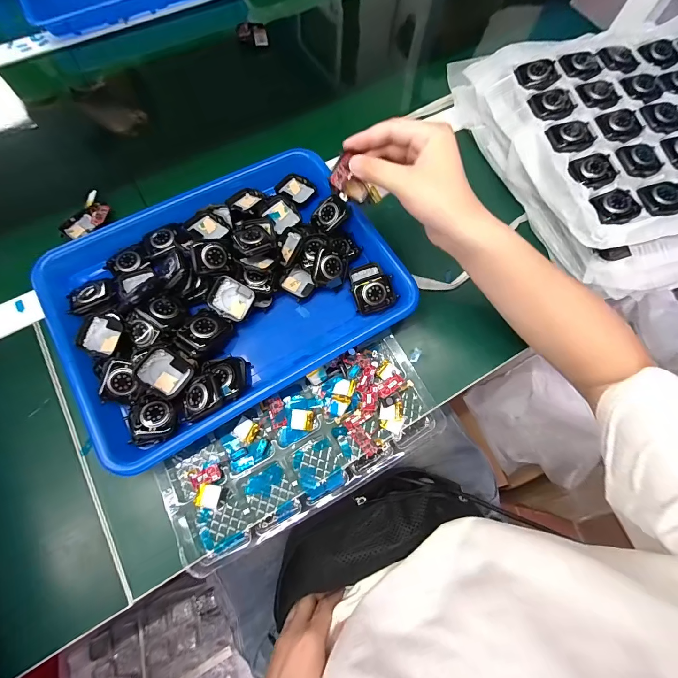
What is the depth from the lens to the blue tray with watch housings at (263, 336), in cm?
35.1
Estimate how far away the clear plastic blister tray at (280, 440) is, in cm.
31.8
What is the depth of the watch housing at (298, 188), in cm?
39.3
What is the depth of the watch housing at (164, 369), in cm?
30.0
